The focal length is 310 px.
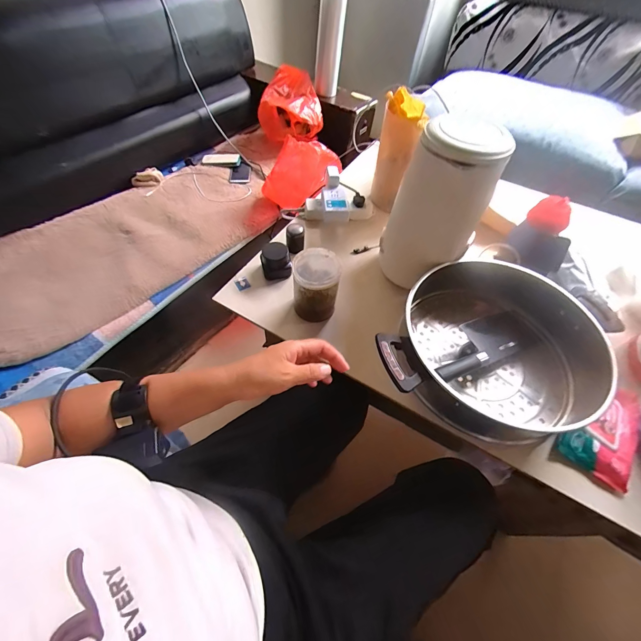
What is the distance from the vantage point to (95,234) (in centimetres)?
95.2

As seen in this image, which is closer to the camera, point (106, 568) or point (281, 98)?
point (106, 568)

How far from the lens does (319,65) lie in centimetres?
128.1

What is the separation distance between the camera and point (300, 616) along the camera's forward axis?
0.371m

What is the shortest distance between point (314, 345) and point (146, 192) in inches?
40.72

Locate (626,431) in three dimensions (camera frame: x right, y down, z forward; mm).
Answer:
(475, 171, 500)

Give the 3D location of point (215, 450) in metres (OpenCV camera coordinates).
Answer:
(-0.167, 0.205, 0.496)

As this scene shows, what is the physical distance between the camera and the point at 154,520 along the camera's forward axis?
0.249 metres

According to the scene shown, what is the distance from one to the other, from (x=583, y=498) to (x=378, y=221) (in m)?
0.656

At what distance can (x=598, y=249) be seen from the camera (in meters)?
0.734

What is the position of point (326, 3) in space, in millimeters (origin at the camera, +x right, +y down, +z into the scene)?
(22, -1180, 1131)

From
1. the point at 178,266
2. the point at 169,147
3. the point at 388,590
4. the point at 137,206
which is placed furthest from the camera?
the point at 169,147

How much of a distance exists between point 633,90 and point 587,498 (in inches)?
85.95

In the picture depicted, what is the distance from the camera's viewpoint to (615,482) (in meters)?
0.468

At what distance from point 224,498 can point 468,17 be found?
2.563 meters

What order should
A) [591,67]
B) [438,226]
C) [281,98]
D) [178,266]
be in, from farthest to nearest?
[591,67]
[281,98]
[178,266]
[438,226]

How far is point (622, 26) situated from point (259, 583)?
263.9cm

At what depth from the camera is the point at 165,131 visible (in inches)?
43.37

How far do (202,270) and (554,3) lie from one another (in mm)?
2255

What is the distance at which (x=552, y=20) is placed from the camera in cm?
161.0

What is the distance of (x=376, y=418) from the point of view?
0.853 meters

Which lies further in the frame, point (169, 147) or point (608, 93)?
point (608, 93)

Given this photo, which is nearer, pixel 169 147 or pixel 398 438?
pixel 398 438
